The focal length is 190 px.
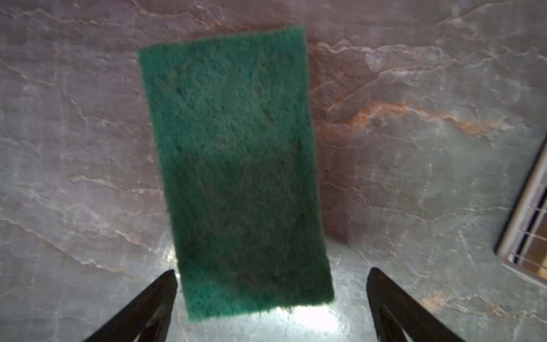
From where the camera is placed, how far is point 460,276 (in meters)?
0.118

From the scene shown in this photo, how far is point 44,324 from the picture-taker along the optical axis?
0.353 ft

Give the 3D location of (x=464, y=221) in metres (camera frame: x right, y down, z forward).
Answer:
(0.111, 0.027, 0.114)

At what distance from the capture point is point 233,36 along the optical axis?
0.096m

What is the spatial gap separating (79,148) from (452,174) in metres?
0.202

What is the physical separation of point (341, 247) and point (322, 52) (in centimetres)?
10.0

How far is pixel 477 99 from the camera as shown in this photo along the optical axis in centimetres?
10.7

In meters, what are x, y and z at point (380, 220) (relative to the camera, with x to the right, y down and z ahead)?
(0.061, 0.026, 0.111)

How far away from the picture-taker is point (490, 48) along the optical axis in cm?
10.4

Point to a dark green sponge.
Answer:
(237, 165)

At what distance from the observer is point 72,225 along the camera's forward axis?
103 mm

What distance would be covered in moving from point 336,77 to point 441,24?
0.060 m

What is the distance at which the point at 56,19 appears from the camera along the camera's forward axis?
9.2 cm

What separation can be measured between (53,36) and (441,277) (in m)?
0.241

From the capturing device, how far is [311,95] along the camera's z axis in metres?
0.102
